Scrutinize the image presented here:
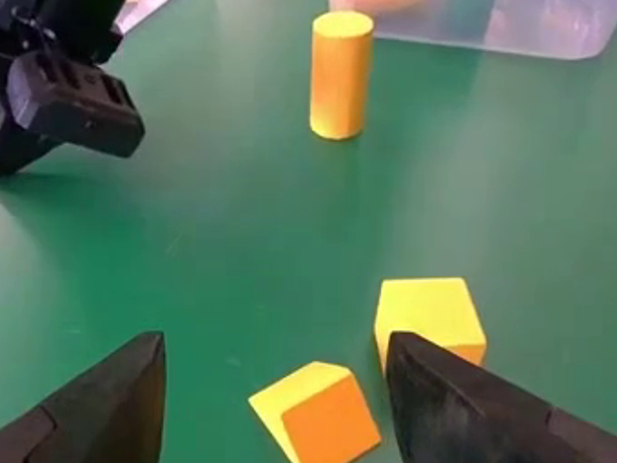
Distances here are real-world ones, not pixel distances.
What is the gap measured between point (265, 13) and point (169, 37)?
78 mm

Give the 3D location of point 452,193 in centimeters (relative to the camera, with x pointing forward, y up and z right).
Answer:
(30.5, 1.8, 7.0)

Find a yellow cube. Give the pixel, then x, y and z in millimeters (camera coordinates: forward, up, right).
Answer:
(430, 316), at (207, -29, 41)

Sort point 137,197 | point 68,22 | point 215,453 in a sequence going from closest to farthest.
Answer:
1. point 215,453
2. point 68,22
3. point 137,197

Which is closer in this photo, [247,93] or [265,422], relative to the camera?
[265,422]

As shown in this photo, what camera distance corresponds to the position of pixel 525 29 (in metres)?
0.396

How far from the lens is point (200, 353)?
0.758 feet

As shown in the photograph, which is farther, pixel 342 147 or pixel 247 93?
pixel 247 93

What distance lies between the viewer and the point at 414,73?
0.391 m

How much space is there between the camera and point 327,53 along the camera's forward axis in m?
0.306

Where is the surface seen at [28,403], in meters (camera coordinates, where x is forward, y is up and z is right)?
(0.210, -0.066, -0.107)

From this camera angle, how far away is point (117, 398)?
7.2cm

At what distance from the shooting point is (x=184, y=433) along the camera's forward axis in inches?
8.08

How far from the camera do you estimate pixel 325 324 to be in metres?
0.244

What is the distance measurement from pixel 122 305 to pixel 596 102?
0.293 metres

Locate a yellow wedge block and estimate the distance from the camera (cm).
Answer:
(314,418), 19.3 cm

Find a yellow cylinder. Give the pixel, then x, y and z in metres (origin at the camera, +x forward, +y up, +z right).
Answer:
(340, 75), at (0.313, 0.080, 0.015)

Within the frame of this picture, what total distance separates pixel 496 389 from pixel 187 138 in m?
0.283

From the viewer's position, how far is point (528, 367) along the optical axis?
23.2 cm

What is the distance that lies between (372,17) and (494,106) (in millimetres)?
113
